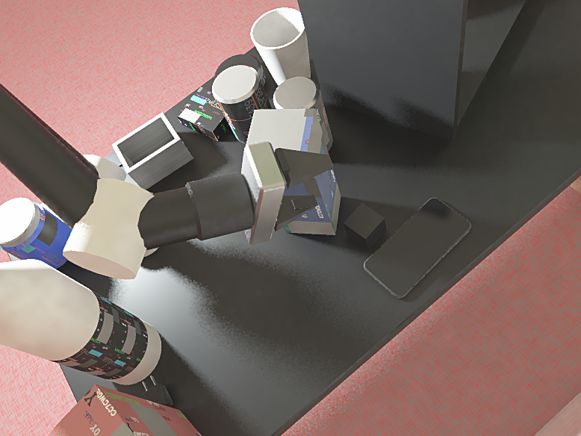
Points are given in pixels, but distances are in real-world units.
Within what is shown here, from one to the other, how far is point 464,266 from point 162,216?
40.4cm

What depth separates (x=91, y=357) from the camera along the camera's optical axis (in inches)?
22.67

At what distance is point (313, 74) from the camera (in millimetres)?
870

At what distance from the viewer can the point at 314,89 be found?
2.272ft

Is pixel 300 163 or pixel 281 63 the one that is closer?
pixel 300 163

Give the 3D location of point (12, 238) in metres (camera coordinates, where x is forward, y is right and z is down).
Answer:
(0.718, -0.394, 0.029)

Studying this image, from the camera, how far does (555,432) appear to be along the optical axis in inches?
34.42

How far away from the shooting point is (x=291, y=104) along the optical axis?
68.9 cm

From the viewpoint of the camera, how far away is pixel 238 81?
75.0 cm

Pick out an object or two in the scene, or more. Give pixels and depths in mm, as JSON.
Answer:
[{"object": "plug", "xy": [157, 394], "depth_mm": 648}, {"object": "box", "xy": [204, 115], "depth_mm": 848}, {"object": "can", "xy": [240, 98], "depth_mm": 734}, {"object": "bin", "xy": [146, 145], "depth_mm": 860}]

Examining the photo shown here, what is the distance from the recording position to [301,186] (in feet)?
1.996

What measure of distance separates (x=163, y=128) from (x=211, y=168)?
112 millimetres

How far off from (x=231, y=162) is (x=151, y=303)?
10.05 inches

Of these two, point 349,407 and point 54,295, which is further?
point 349,407

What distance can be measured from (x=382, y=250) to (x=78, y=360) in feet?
1.304

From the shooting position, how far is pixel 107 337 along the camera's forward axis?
1.911 ft

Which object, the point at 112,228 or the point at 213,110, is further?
the point at 213,110

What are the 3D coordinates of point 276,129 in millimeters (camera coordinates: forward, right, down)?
(571, -16, -100)
